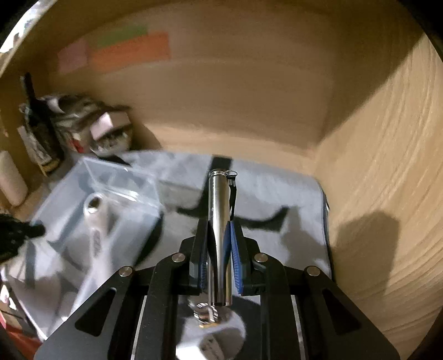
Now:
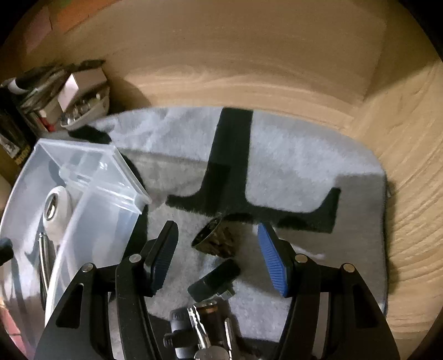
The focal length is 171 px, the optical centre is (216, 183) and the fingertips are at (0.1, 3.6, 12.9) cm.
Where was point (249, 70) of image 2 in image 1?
[233, 129]
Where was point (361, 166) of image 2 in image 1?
[304, 192]
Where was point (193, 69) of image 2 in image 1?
[193, 125]
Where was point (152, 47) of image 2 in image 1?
[167, 105]
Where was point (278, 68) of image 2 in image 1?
[253, 128]
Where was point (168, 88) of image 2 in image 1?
[175, 137]
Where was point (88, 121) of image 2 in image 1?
[115, 152]
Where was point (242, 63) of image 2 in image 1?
[226, 124]
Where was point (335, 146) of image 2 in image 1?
[286, 180]
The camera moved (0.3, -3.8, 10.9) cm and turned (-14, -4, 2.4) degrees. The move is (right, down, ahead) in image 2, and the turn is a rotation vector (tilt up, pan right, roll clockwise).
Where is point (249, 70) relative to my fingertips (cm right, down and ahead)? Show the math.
Match in image 1: (233, 129)
Lens distortion: too large to triangulate
Estimated depth ≈ 19.7 cm
Right of the camera ≈ 4.7 cm
Down from the camera ≈ -15.8 cm
Offset = (right, down, depth) - fingertips = (4.7, -15.8, 19.7) - (0.1, 3.6, 12.9) = (4.6, -19.4, 6.8) cm
Would closing now pinch that exact spot? no
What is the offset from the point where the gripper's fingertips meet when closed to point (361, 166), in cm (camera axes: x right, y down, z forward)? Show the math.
Match in image 1: (304, 192)
Lens distortion: too large to triangulate
Estimated depth ≈ 14.2 cm
Right of the camera ≈ 16.5 cm
Down from the camera ≈ -1.9 cm
Offset = (right, down, depth) - fingertips = (16.5, -1.9, 14.2) - (0.1, 3.6, 12.9) = (16.4, -5.5, 1.3) cm
Would closing now pinch that exact spot? no
